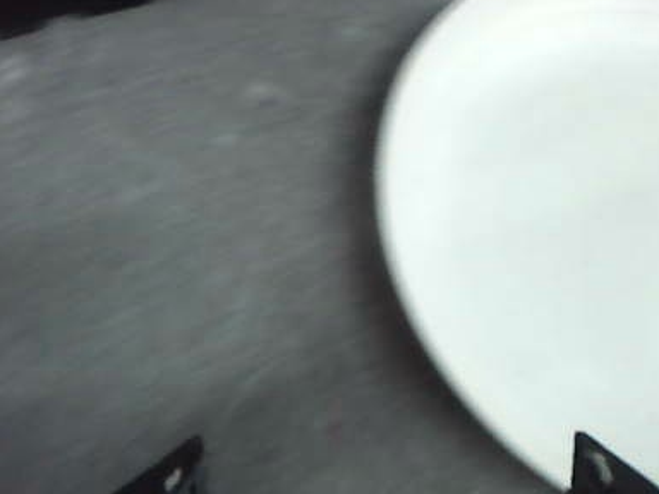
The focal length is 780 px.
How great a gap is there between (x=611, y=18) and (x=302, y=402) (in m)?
0.180

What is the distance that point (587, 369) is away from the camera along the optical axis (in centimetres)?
23.7

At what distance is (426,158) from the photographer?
25.0 cm

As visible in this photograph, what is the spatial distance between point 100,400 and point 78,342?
1.9 centimetres

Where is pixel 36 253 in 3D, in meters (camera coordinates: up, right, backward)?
(-0.002, -0.086, -0.240)

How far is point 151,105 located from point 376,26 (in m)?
0.086

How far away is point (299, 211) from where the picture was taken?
0.255 m

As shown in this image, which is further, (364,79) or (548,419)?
(364,79)

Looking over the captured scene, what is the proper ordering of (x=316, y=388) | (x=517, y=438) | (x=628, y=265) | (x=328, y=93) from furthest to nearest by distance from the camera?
(x=328, y=93) > (x=628, y=265) > (x=316, y=388) > (x=517, y=438)

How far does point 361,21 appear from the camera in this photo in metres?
0.288

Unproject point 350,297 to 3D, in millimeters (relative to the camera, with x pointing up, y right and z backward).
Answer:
(-16, 7, -246)

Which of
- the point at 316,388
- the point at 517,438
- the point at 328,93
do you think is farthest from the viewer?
the point at 328,93

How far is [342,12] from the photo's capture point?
0.945 ft

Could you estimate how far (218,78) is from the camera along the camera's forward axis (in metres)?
0.271

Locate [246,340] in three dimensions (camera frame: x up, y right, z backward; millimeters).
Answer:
(-28, -25, -236)

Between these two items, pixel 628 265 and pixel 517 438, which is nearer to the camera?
pixel 517 438

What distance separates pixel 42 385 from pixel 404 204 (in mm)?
116

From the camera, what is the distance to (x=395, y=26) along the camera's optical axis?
0.289 meters

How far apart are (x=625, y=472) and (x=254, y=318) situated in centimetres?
14.6

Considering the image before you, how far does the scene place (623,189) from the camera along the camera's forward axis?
0.871 feet

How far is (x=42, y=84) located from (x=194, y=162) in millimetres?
55

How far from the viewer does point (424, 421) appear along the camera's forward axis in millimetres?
233
